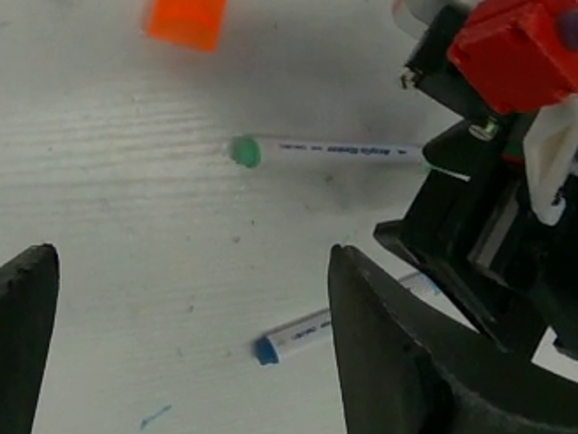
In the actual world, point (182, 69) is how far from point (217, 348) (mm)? 129 mm.
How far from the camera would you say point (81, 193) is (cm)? 26.8 cm.
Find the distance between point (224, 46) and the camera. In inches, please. 10.8 in.
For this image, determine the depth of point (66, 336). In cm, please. 28.6 cm.
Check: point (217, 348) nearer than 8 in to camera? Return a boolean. False
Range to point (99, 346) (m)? 0.294 m.
